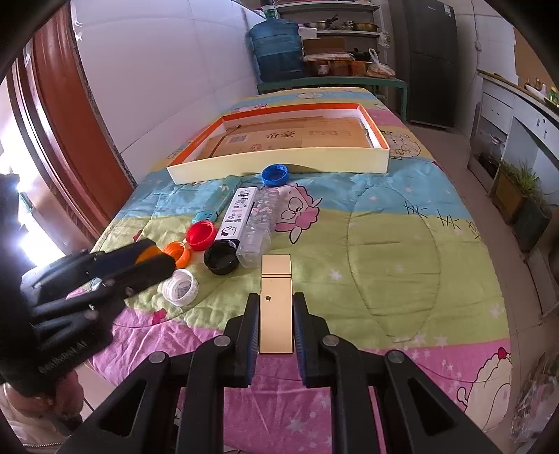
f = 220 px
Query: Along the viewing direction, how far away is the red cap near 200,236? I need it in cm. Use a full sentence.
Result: The z-distance from the camera to the red cap near 200,236 is 20.3 cm.
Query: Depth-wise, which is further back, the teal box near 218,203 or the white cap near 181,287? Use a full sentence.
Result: Between the teal box near 218,203 and the white cap near 181,287, the one lying at greater depth is the teal box.
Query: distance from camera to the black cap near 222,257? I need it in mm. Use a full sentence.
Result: The camera sees the black cap near 222,257 at a depth of 181 mm.
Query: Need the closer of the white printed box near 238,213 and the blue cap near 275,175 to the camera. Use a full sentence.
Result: Of the white printed box near 238,213 and the blue cap near 275,175, the lower depth value goes to the white printed box.
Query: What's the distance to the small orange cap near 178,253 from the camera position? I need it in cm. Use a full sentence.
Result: From the viewpoint of this photo, the small orange cap near 178,253 is 19.0 cm away.
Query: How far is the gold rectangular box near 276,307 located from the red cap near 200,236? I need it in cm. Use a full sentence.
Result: Measured in 3D, the distance from the gold rectangular box near 276,307 to the red cap near 200,236 is 12.5 cm.
